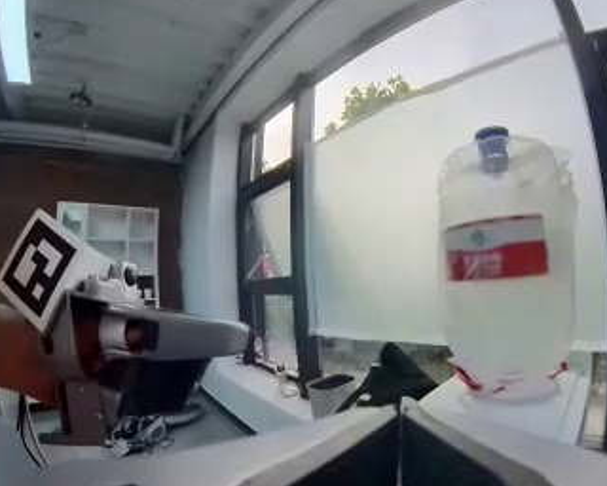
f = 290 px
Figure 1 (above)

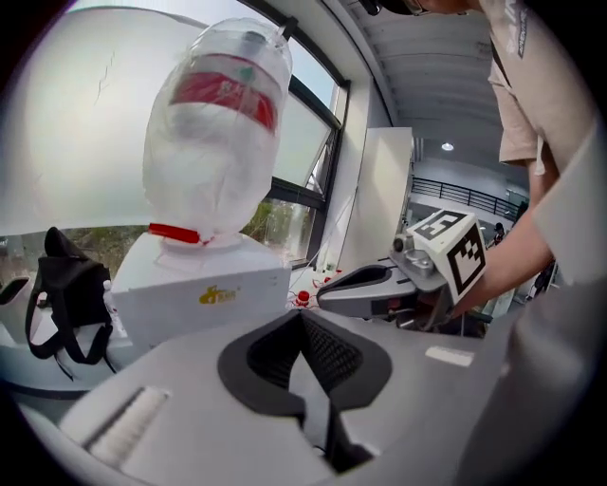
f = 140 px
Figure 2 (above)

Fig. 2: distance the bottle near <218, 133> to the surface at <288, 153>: 1.1m
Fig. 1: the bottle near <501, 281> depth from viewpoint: 0.4m
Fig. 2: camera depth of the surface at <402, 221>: 1.1m
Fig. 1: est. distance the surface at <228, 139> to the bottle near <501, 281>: 2.8m
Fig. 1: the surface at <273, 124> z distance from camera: 2.6m
